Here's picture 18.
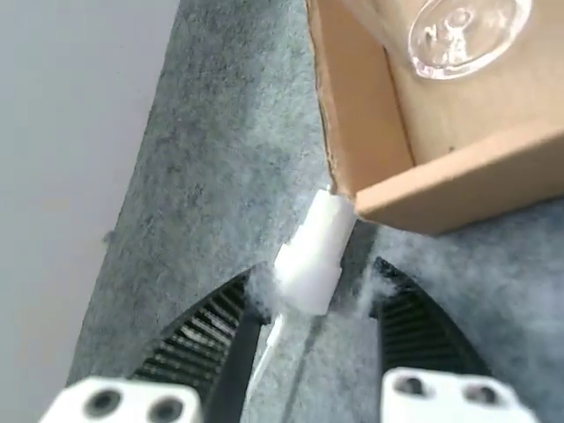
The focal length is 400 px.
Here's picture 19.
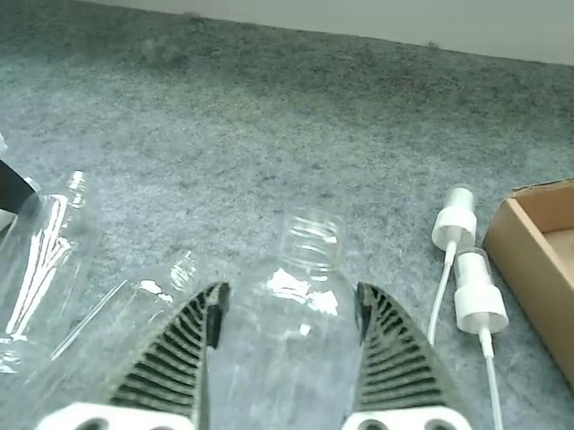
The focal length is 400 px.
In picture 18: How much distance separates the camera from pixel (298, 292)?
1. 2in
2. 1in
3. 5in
3.
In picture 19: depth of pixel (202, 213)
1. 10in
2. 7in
1.
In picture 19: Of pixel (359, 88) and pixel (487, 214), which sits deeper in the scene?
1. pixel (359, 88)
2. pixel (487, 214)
1.
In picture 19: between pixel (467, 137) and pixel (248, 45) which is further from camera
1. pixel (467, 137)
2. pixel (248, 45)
2.
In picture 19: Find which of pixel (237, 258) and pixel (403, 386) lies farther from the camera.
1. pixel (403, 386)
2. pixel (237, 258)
2.
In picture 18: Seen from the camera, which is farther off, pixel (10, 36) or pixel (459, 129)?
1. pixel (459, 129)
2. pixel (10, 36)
2.
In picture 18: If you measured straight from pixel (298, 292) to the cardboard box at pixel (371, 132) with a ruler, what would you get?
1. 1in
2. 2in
2.
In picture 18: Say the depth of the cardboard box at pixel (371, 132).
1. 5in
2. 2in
1.
